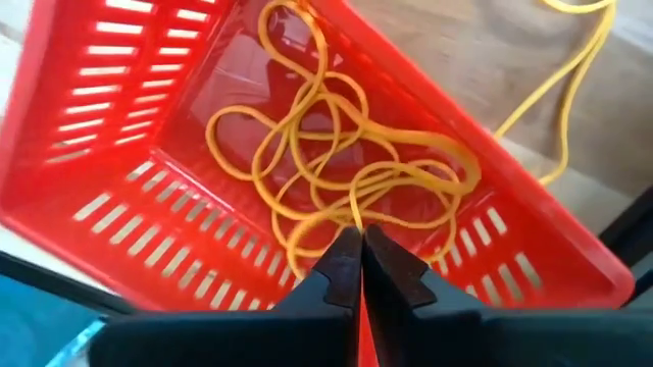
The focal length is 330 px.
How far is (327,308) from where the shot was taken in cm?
5.7

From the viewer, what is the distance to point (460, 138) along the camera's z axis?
0.251 feet

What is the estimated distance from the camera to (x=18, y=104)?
0.08 m

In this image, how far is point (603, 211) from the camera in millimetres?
134

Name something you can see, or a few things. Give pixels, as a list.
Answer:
- yellow rubber band [354, 204]

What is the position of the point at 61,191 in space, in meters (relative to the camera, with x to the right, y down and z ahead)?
(-0.091, 0.002, 0.110)

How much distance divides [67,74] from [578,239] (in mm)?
136

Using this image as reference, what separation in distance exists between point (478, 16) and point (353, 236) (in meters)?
0.08

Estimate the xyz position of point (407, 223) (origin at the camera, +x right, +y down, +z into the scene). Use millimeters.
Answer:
(32, 17, 142)

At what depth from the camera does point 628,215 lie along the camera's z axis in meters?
0.13

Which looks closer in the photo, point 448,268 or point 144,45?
point 144,45

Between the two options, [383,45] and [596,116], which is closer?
[383,45]

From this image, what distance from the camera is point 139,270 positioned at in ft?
0.38

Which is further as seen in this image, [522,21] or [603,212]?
[603,212]

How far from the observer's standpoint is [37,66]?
0.08m

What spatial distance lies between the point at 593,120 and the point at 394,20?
0.08 metres

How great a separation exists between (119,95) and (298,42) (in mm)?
62

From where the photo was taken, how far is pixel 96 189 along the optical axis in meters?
0.12
